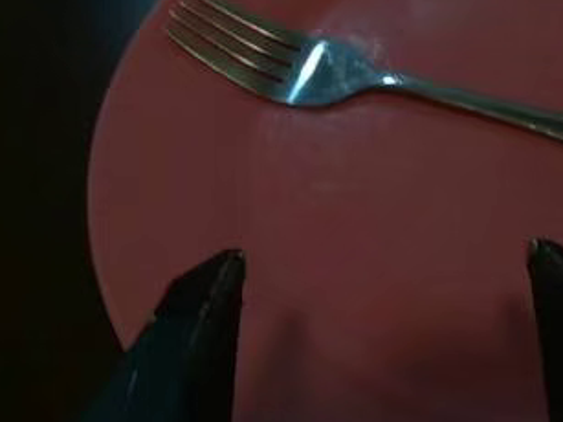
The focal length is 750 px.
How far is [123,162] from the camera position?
0.606 ft

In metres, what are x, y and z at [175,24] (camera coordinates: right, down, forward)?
(-0.029, -0.050, 0.202)

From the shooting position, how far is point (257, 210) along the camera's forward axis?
0.187 metres

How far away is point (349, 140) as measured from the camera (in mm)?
189

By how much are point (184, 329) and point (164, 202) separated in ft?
0.326

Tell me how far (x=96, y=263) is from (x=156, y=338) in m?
0.091

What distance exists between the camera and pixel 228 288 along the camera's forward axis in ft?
0.321

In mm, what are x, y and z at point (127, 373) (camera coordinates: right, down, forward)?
(-16, 17, 81)

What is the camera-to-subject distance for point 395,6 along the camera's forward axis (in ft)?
0.670

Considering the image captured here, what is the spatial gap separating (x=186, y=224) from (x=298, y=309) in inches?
1.35

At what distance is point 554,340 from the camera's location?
0.095 metres

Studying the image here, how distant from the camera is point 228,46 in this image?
20.0cm

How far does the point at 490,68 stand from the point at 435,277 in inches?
2.31

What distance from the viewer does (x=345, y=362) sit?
15.8cm

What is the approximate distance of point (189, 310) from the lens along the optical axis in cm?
9.0

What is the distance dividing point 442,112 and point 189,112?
6.5 centimetres

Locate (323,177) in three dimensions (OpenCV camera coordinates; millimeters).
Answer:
(11, -8, 186)

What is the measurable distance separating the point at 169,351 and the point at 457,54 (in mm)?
135
